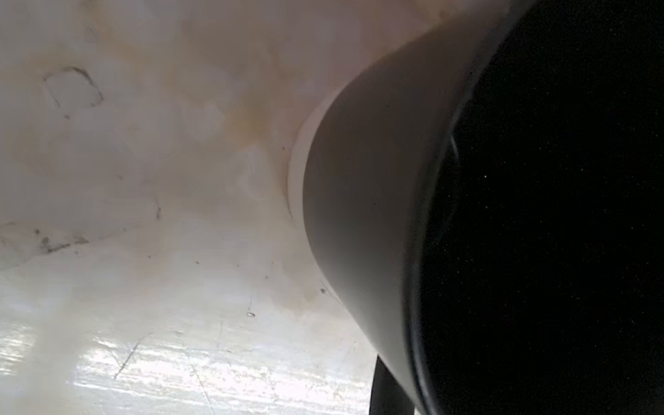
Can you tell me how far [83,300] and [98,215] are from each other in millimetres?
26

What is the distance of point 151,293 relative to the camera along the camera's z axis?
0.489 feet

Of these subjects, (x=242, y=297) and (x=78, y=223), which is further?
(x=242, y=297)

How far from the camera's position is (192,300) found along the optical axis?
0.505 feet

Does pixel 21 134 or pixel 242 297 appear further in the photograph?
pixel 242 297

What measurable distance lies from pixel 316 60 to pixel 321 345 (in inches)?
3.73

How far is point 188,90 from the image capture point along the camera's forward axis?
14.6 centimetres

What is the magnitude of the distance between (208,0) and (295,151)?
0.05 metres

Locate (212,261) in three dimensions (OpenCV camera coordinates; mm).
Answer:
(-40, 17, 155)

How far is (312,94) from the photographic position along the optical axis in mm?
159

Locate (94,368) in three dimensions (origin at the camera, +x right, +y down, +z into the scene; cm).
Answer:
(-7.8, 4.9, 14.6)

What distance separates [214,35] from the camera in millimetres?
146

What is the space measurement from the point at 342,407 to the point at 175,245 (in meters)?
0.09

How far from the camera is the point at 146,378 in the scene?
152 mm

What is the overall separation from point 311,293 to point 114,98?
3.42 inches

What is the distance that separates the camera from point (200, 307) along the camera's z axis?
155 millimetres

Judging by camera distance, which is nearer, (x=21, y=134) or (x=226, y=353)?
(x=21, y=134)

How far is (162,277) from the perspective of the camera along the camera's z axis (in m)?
0.15

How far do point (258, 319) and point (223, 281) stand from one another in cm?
1.8

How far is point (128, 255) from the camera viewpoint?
145 mm

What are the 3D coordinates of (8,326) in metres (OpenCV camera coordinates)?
(-0.098, 0.034, 0.136)
